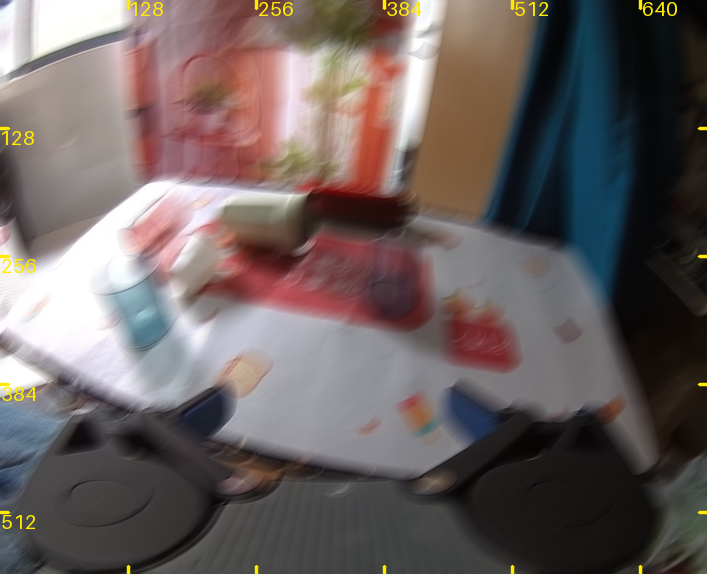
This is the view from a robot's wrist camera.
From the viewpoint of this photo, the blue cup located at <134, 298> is 292 mm away.
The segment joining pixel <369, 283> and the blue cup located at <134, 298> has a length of 262 mm.
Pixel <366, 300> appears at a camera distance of 398 mm.
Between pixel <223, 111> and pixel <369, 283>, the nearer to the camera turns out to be pixel <369, 283>.
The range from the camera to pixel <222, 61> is 870 mm.
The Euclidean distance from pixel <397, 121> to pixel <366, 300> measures 713 mm.
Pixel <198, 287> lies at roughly 391 mm from the camera.
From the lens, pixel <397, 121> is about 845 mm away.
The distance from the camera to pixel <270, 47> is 797 mm.
